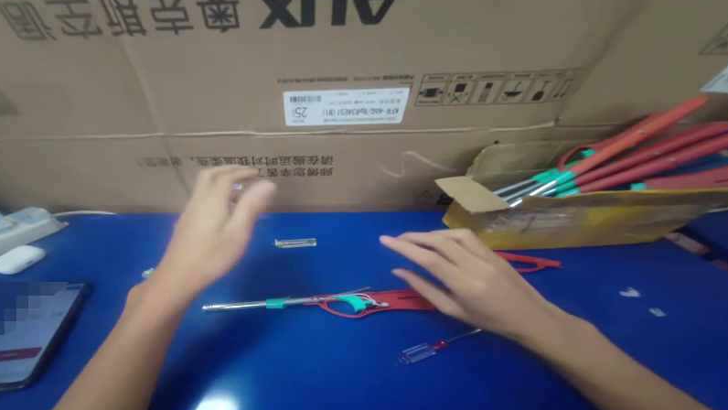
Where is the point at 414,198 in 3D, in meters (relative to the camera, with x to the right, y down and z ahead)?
(0.078, -0.010, 0.525)

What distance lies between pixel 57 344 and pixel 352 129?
47.8cm

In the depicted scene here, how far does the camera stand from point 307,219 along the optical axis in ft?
1.555

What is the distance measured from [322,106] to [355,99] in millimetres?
40

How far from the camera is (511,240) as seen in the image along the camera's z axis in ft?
1.458

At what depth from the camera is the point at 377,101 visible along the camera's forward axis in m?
0.395

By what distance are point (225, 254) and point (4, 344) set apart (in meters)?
0.295

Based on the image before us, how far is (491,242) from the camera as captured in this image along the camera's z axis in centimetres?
44.2

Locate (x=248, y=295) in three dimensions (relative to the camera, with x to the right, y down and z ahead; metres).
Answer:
(-0.140, 0.147, 0.322)

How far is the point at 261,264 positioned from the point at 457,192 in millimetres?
285

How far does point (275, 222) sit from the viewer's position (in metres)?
0.452

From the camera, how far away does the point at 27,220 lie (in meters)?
0.360

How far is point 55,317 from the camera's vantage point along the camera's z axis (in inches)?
9.33

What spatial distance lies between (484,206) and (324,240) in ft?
0.692

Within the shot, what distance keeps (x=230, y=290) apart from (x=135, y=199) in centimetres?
28.3

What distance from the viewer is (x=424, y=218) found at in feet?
1.726

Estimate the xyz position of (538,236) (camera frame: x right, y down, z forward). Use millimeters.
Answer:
(222, 61, 445)

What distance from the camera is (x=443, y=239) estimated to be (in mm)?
266
